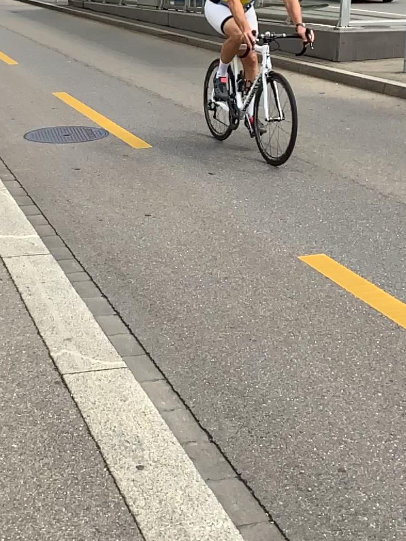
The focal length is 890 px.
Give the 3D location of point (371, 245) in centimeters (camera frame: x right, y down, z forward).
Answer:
(88, -13, 481)

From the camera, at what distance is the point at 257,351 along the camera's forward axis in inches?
141

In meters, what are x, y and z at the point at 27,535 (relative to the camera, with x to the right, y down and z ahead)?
(-0.44, 0.66, 2.25)

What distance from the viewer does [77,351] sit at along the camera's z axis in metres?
3.29

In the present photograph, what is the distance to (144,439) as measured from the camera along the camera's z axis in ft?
9.05

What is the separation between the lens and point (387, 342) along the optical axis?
3637 millimetres

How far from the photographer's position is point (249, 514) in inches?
102

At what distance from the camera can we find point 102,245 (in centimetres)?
472

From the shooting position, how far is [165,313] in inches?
155

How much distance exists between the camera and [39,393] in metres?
2.97

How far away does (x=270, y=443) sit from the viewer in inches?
116
